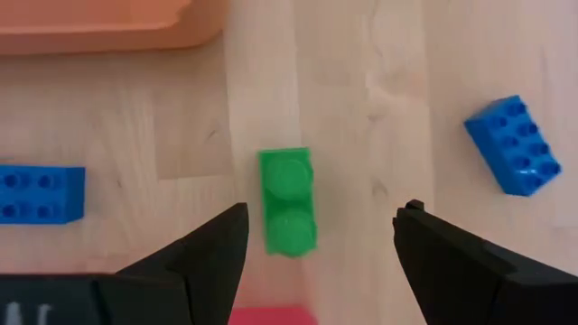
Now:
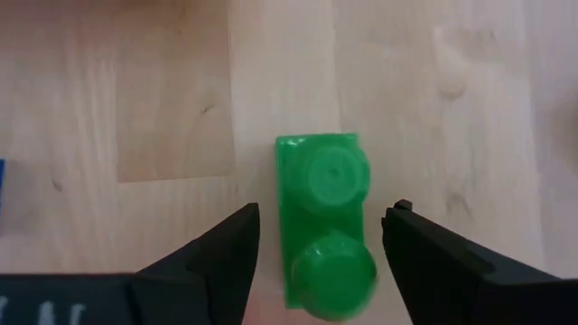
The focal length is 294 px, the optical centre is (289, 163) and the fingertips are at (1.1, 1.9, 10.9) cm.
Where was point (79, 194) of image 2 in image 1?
[133, 189]
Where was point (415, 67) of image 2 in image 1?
[352, 99]
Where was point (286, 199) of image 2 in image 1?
[265, 189]
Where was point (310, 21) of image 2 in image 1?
[280, 68]
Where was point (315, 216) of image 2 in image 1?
[282, 199]
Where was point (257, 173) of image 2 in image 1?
[248, 173]
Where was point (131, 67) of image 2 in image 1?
[162, 105]
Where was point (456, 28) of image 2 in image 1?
[381, 73]
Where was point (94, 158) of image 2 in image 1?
[142, 165]
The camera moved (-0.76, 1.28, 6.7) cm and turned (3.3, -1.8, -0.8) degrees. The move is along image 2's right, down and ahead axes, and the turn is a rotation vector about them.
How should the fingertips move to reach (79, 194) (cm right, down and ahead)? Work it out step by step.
In image 1: (133, 189)
Lens distortion: small
Without the rotation = (133, 189) rotated by (-3.3, 1.8, 0.8) degrees = (143, 204)
Disparity in x = 143 - 79 = 64 px
Pixels from centre = 143 - 289 = -146 px
Depth = (focal length · move right - pixels from centre · move ahead) / disparity = (294 · (-0.76) - (-146) · 6.7) / 64 = (-223.44 - (-978.2)) / 64 = 754.76 / 64 = 11.8 cm
Right of the camera ≈ -8.6 cm
Down from the camera ≈ 1.3 cm
Offset = (right, down, depth) - fingertips = (-8.6, 1.3, 11.8) - (1.1, 1.9, 10.9) = (-9.7, -0.6, 0.9) cm
Would closing now pinch that exact spot? no
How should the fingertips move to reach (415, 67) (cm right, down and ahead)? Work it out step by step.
In image 1: (352, 99)
Lens distortion: small
Without the rotation = (352, 99) rotated by (-3.3, 1.8, 0.8) degrees = (362, 117)
Disparity in x = 362 - 415 = -53 px
Pixels from centre = 362 - 289 = 73 px
Depth = (focal length · move right - pixels from centre · move ahead) / disparity = (294 · (-0.76) - 73 · 6.7) / (-53) = (-223.44 - 489.1) / (-53) = -712.54 / (-53) = 13.4 cm
Right of the camera = (x - centre x) · depth / focal length = (415 - 289) · 13.4 / 294 = 5.7 cm
Down from the camera = (y - centre y) · depth / focal length = (67 - 163) · 13.4 / 294 = -4.4 cm
Offset = (right, down, depth) - fingertips = (5.7, -4.4, 13.4) - (1.1, 1.9, 10.9) = (4.6, -6.3, 2.5) cm
Would closing now pinch that exact spot? no
